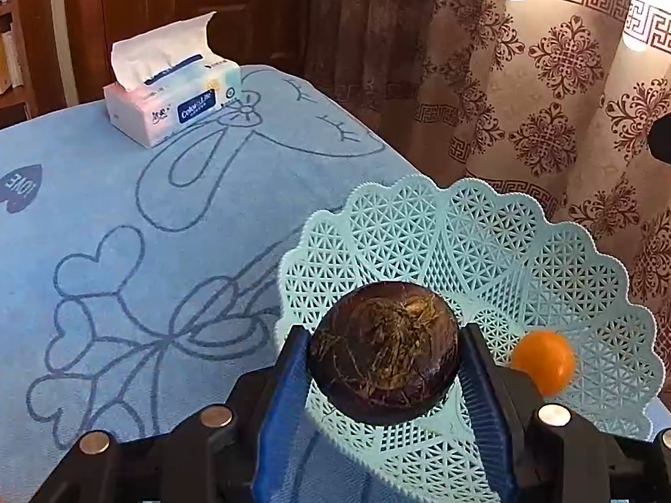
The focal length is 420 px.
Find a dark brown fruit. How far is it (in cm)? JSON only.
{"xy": [382, 351], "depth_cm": 11.0}
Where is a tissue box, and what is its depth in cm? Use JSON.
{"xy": [188, 94], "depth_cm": 37.0}
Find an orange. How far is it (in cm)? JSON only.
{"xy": [544, 355], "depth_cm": 21.3}
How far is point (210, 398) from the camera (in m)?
0.201
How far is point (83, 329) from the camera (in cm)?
21.1
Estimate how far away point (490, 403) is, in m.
0.088
